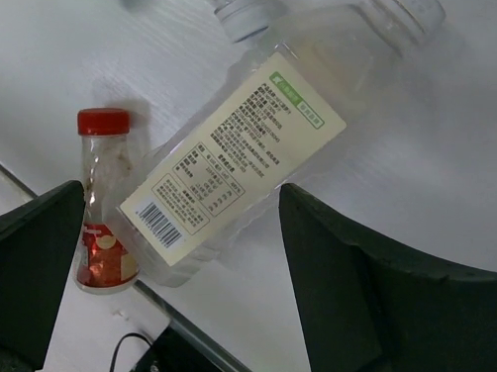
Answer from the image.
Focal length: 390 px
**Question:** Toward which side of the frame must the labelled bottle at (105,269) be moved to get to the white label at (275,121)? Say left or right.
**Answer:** Right

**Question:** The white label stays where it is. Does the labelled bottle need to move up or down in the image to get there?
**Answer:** Up

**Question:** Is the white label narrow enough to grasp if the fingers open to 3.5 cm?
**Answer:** No

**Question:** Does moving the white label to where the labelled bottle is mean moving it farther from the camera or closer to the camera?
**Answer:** Farther

